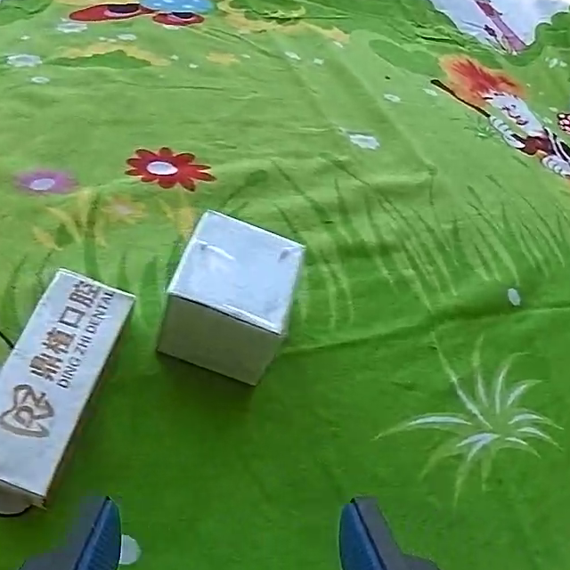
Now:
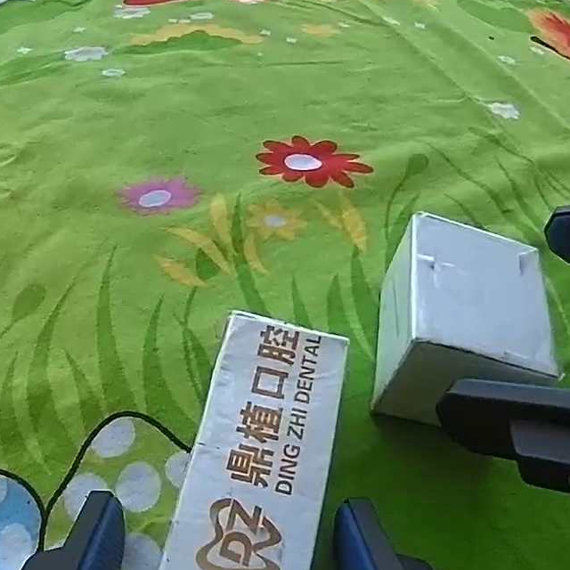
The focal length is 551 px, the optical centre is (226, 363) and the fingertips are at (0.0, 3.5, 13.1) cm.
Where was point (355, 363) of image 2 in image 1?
[152, 317]
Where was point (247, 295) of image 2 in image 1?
[87, 260]
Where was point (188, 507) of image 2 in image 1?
[1, 387]
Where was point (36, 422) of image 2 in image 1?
out of view
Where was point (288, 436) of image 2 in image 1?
[74, 352]
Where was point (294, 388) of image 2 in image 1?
[86, 323]
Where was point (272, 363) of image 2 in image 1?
[77, 305]
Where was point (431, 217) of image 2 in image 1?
[217, 215]
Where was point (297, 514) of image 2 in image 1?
[68, 401]
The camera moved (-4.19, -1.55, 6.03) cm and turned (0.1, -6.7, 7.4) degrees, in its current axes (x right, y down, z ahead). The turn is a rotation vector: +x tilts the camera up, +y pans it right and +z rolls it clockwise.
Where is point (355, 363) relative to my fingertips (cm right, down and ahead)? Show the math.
Match in image 1: (152, 317)
Lens distortion: small
Corrected for the turn = (152, 317) rotated by (-0.1, 6.7, -7.4) degrees = (212, 324)
Shift in x = 212 - 355 = -143 px
Pixels from centre = 212 - 226 = -14 px
Depth = (focal length * move right - pixels from centre * move ahead) / shift = (551 * (-4.19) - (-14) * 6.03) / (-143) = (-2308.69 - (-84.42)) / (-143) = -2224.27 / (-143) = 15.6 cm
Right of the camera = (x - centre x) * depth / focal length = (355 - 226) * 15.6 / 551 = 3.7 cm
Down from the camera = (y - centre y) * depth / focal length = (363 - 363) * 15.6 / 551 = 0.0 cm
Offset = (right, down, depth) - fingertips = (3.7, 0.0, 15.6) - (0.0, 3.5, 13.1) = (3.7, -3.5, 2.5) cm
Would the fingertips close on that exact spot? no
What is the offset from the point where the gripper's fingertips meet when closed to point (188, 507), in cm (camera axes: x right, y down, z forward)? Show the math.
Match in image 1: (1, 387)
Lens distortion: too large to triangulate
Estimated depth ~ 11.1 cm
Right of the camera = (x - centre x) * depth / focal length = (188 - 226) * 11.1 / 551 = -0.8 cm
Down from the camera = (y - centre y) * depth / focal length = (507 - 363) * 11.1 / 551 = 2.9 cm
Offset = (right, down, depth) - fingertips = (-0.8, 2.9, 11.1) - (0.0, 3.5, 13.1) = (-0.8, -0.6, -2.0) cm
Would the fingertips close on that exact spot? maybe
